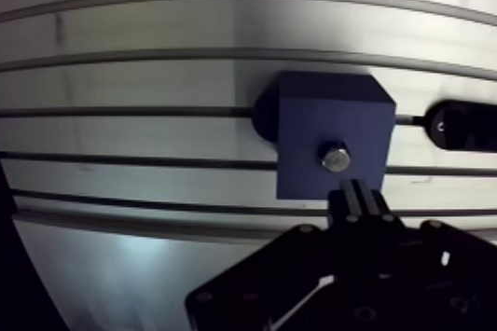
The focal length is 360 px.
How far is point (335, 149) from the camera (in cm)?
22.5
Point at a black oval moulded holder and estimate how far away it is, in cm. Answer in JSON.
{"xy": [471, 127], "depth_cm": 28.7}
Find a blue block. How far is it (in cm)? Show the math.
Pixel: (337, 106)
Edge pixels: (278, 135), (390, 135)
Apparent size = 390 − 278 = 112 px
Physical size ≈ 7.3 cm
Distance = focal length × physical size ÷ apparent size = 360 × 7.3 ÷ 112 = 23.5 cm
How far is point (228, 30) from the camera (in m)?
0.261
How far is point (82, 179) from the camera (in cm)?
32.3
